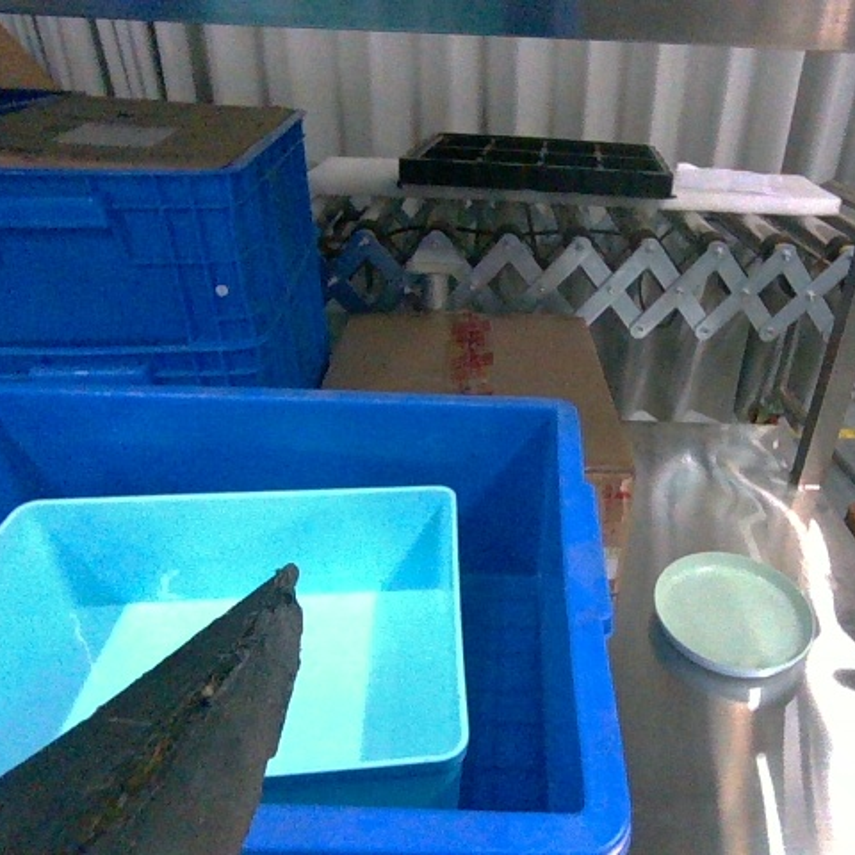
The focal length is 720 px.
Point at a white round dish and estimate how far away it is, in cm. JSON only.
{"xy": [731, 613], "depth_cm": 85.9}
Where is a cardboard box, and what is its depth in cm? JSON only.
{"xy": [458, 355], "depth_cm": 102.1}
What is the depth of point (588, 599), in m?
0.38
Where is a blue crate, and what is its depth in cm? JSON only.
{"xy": [177, 275], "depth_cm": 64.7}
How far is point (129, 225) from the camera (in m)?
0.62
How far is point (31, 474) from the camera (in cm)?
58.0
